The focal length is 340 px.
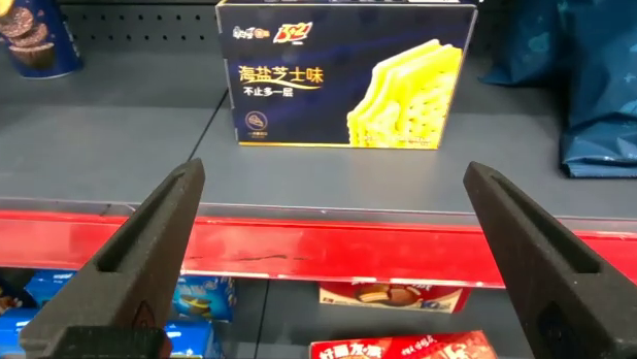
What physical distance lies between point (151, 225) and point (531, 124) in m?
0.326

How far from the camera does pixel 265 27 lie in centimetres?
22.1

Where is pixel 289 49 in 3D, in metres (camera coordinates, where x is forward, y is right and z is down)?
(0.229, -0.020, -0.089)

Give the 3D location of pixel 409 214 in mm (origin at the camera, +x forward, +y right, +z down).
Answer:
(220, 59, 23)

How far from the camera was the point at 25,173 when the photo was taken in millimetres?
250

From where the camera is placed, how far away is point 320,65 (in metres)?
0.235

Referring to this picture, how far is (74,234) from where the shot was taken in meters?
0.228

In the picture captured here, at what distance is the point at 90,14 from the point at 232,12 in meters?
0.337

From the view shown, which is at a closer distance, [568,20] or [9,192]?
[9,192]

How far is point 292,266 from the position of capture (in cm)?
22.7

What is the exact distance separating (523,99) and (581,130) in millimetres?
95

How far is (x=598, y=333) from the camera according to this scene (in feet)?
0.208

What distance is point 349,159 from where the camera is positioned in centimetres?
26.5

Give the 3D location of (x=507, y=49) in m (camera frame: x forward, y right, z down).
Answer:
(0.357, 0.200, -0.138)

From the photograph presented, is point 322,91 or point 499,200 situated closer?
point 499,200

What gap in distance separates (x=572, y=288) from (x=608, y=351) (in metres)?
0.013

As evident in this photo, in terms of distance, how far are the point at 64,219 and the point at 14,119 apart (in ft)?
0.541

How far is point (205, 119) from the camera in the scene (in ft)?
1.023

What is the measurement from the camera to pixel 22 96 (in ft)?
1.128

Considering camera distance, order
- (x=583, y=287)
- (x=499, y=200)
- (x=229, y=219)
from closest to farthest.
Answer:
(x=583, y=287)
(x=499, y=200)
(x=229, y=219)

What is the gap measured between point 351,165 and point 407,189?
0.046 meters

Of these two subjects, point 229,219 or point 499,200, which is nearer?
point 499,200

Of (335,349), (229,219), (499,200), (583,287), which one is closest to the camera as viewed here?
(583,287)
